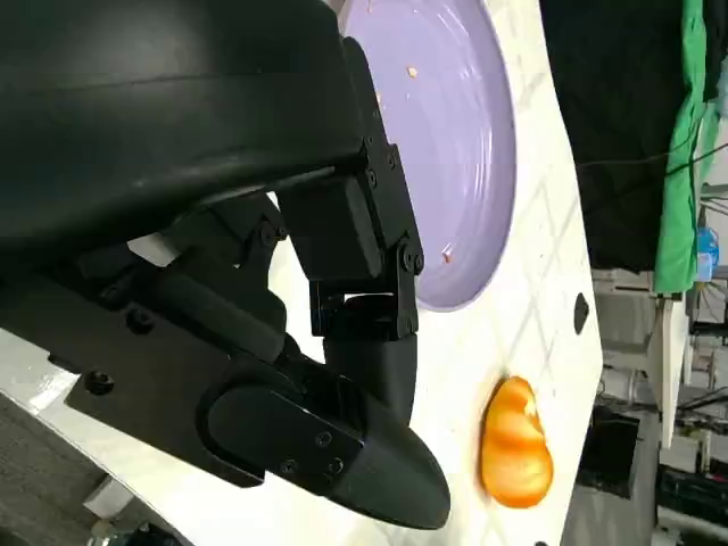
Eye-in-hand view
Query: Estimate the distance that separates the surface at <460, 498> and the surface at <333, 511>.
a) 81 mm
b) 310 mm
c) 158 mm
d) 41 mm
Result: c) 158 mm
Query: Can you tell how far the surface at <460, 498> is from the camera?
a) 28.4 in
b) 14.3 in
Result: b) 14.3 in
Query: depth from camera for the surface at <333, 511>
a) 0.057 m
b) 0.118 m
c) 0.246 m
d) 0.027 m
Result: c) 0.246 m
